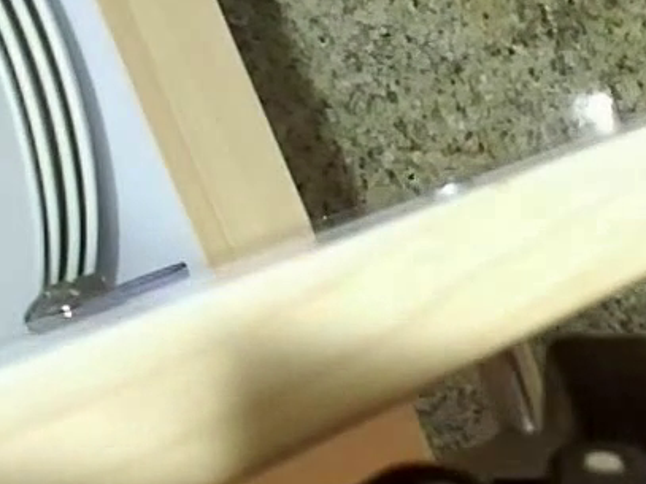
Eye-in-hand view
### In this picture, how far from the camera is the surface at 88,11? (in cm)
Roughly 58.8 centimetres.

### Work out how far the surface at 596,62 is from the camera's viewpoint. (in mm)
Roughly 1159 millimetres.

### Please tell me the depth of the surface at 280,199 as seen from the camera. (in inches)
Roughly 23.8 inches.

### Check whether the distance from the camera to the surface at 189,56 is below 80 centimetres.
Yes.

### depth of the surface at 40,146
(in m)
Roughly 0.566 metres.

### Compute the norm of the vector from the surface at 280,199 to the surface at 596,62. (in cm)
Roughly 64.9 centimetres.

